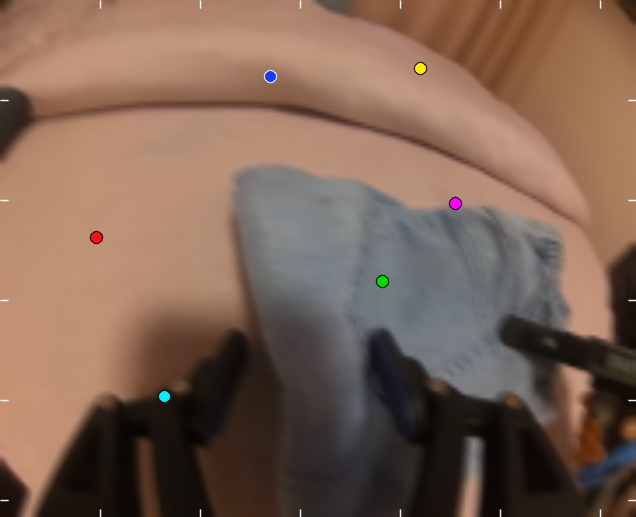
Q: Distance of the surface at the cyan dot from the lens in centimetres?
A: 6.1
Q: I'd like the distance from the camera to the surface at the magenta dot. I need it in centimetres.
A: 24.6
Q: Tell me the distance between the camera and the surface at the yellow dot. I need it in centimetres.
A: 36.9
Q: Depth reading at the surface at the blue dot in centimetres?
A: 20.5
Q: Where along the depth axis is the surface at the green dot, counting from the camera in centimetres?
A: 11.7
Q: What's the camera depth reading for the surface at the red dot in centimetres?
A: 11.6
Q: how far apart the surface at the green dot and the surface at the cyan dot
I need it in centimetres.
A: 9.8
